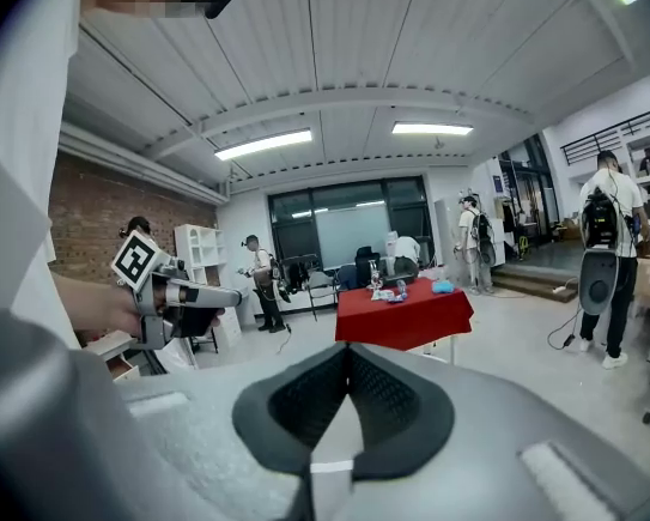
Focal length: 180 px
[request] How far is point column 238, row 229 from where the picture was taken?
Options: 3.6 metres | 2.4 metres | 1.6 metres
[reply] 3.6 metres
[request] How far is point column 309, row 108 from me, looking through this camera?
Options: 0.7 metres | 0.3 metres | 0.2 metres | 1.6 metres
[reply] 1.6 metres
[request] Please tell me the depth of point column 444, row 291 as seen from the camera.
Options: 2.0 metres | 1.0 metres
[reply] 1.0 metres
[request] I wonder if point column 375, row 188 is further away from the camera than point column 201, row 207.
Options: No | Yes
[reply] Yes
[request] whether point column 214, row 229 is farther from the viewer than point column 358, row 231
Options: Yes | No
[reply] No
